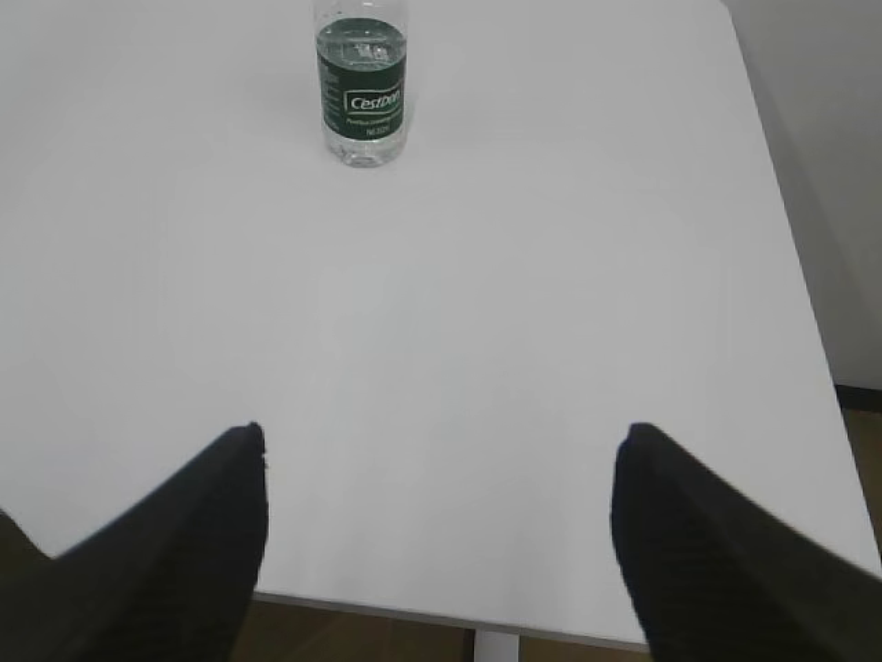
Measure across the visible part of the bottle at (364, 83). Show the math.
Real span: about 5.4 cm
Endpoints: (320, 83), (403, 83)
Span in the image = 403 - 320 = 83 px
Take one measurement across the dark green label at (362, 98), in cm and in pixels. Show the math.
Real span: about 5.3 cm
Endpoints: (323, 97), (403, 100)
Span in the image = sqrt((403 - 323)^2 + (100 - 97)^2) = 80 px
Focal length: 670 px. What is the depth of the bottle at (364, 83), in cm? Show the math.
Distance from the camera = focal length * real span / span in the image = 670 * 5.4 / 83 = 43.6 cm
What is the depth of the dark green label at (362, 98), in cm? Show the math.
Distance from the camera = focal length * real span / span in the image = 670 * 5.3 / 80 = 44.4 cm
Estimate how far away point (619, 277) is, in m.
0.44
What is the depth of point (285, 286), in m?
0.42
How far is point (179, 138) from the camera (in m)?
0.49
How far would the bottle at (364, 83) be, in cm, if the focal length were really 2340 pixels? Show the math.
Distance from the camera = focal length * real span / span in the image = 2340 * 5.4 / 83 = 152.2 cm
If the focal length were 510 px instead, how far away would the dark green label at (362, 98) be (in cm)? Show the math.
Distance from the camera = focal length * real span / span in the image = 510 * 5.3 / 80 = 33.8 cm
